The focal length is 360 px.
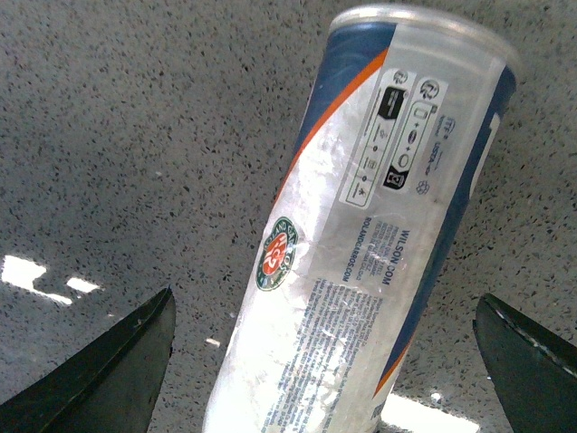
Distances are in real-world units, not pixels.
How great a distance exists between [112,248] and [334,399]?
6.20 inches

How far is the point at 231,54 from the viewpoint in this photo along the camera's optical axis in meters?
0.191

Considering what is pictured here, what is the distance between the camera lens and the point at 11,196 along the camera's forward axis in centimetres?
22.3

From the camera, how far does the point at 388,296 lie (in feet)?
0.393

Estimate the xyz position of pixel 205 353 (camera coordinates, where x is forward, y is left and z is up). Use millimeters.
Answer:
(210, 49, -81)

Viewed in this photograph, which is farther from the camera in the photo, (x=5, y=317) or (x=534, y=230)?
(x=5, y=317)

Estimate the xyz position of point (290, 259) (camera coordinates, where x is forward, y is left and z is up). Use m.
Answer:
(0.125, -0.001, -0.015)

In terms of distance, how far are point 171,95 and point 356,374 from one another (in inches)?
6.61

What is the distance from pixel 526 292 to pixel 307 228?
128 mm

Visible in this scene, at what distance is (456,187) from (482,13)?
0.348 ft

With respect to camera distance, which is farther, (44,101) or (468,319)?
(44,101)

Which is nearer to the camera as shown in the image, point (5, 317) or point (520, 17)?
point (520, 17)

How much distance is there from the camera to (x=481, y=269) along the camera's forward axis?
0.178 meters

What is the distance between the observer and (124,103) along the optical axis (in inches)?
8.05

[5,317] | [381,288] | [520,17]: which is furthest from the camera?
[5,317]

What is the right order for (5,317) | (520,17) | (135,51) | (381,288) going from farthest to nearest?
(5,317), (135,51), (520,17), (381,288)

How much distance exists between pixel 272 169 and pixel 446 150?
0.099 m

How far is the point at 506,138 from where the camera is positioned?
6.73 inches

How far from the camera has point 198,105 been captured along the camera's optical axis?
0.197 meters

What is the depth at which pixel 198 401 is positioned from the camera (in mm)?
215

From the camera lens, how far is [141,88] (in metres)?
0.202

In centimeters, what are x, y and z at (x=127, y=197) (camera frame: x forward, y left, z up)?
(21.0, 9.4, 1.1)
